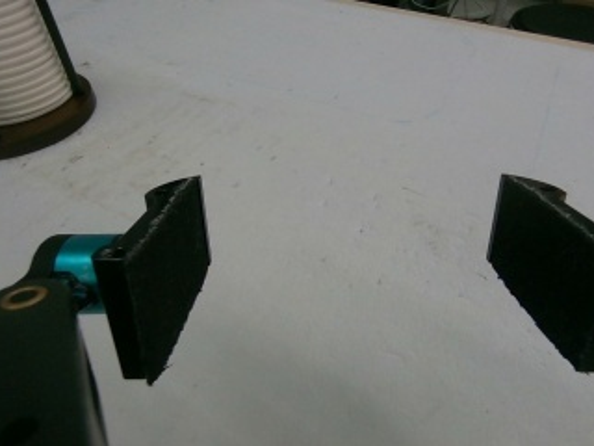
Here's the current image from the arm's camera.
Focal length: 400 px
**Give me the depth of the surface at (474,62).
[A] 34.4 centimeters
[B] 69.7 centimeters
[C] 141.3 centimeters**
A

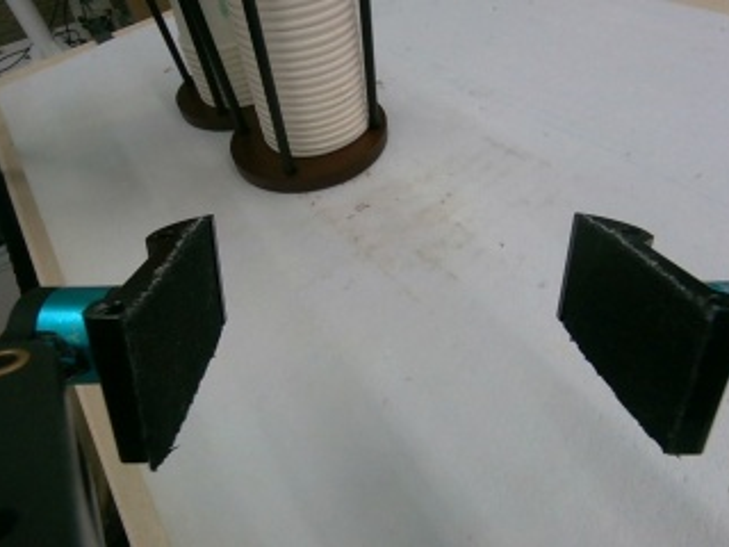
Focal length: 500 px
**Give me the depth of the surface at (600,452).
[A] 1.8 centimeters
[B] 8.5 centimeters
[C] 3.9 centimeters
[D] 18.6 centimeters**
D

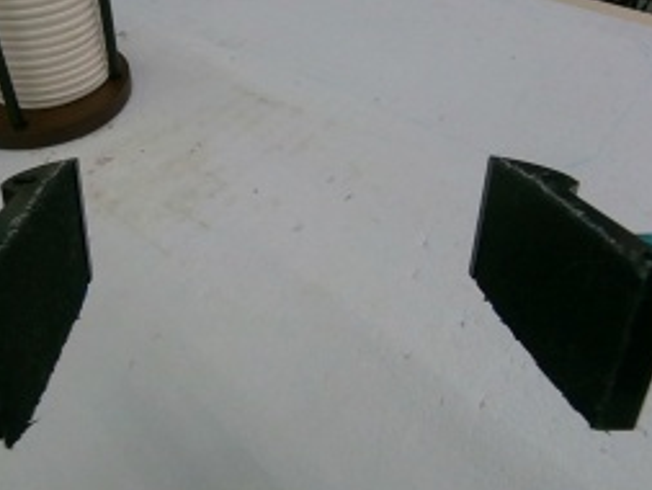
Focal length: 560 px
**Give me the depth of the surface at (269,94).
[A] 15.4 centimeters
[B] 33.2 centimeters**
B

